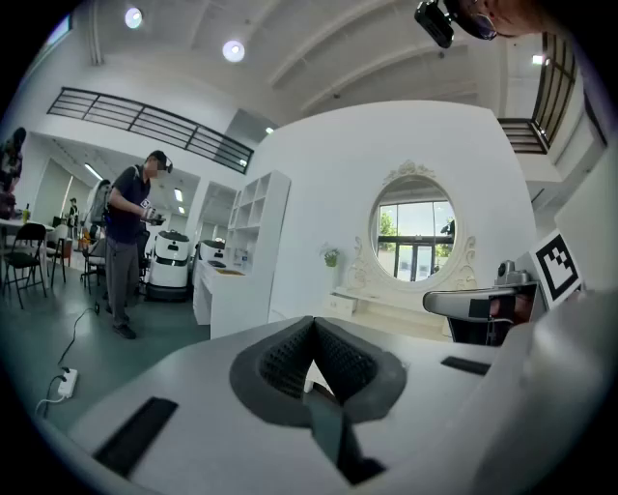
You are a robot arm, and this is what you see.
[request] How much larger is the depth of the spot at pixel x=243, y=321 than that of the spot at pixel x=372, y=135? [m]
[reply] 0.31 metres
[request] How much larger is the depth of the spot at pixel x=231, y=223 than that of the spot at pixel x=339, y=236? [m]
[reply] 0.94 metres
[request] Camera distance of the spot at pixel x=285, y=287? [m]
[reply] 1.32 metres
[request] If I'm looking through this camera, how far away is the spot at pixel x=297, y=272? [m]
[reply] 1.24 metres
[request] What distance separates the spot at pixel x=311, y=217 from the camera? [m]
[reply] 1.24 metres
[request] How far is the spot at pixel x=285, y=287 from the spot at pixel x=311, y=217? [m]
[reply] 0.69 metres
